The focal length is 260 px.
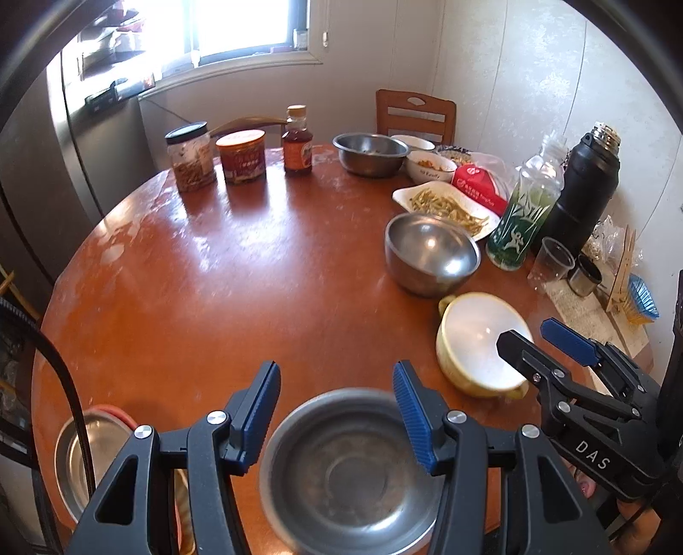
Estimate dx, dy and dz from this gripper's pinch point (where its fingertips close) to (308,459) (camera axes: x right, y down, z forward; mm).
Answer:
(-25, 99, 57)

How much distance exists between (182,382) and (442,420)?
25.4 cm

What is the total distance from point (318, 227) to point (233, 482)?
0.35m

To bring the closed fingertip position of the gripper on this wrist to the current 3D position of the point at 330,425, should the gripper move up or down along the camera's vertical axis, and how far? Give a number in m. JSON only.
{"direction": "down", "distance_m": 0.069}

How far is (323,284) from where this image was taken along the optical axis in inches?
12.61

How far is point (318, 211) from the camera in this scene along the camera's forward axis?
419 millimetres

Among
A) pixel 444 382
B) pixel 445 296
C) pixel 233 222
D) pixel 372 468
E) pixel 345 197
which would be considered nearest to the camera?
pixel 372 468

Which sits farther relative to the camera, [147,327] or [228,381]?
[147,327]

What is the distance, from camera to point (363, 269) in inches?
13.39

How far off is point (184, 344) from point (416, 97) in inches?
52.79

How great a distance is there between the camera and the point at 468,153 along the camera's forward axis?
1.883 feet

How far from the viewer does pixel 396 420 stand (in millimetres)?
194

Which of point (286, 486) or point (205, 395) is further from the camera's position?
point (205, 395)

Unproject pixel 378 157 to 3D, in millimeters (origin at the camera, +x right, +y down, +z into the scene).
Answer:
(77, -274, 455)

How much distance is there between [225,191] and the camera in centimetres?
46.4

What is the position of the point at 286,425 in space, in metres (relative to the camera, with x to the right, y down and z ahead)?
(-0.039, 0.093, 0.175)

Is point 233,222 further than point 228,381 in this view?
Yes

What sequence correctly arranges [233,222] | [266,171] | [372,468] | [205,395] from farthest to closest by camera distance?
[266,171], [233,222], [205,395], [372,468]

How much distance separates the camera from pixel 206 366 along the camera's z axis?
243 mm

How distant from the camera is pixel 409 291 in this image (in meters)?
0.32

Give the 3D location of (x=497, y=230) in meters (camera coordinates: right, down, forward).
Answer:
(0.245, -0.105, 0.341)

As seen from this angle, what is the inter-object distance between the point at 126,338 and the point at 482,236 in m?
0.53

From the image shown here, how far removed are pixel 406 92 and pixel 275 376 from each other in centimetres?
131.1

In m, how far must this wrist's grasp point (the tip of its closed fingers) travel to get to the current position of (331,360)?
0.13

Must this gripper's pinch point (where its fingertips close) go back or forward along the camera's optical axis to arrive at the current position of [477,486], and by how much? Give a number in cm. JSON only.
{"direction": "back", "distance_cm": 8.4}

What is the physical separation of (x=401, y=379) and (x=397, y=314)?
0.20 metres

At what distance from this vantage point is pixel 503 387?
0.629 ft
